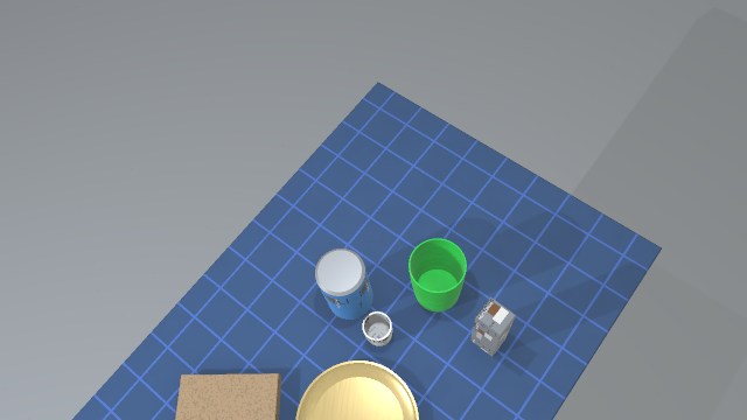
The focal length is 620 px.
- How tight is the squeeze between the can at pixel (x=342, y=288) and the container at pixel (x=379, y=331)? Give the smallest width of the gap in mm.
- 15 mm.
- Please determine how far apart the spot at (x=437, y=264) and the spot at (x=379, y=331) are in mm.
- 128 mm.
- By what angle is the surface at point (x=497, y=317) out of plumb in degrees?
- 90°.
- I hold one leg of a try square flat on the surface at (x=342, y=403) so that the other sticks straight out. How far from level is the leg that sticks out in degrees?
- 90°.
